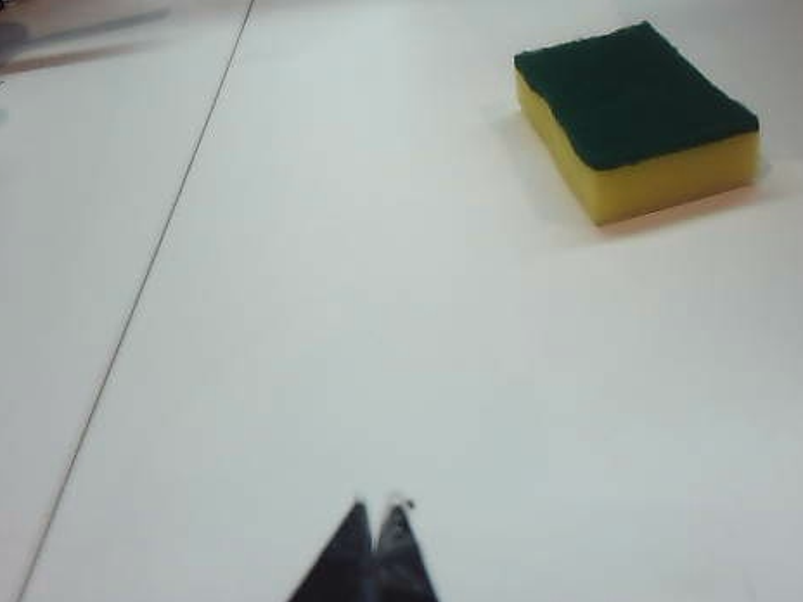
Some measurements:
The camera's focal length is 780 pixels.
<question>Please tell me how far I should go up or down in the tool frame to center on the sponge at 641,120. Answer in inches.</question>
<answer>down by 1.5 inches</answer>
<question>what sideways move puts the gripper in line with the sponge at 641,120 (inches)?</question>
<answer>right by 3.3 inches</answer>
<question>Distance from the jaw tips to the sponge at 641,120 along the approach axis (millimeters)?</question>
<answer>233 millimeters</answer>
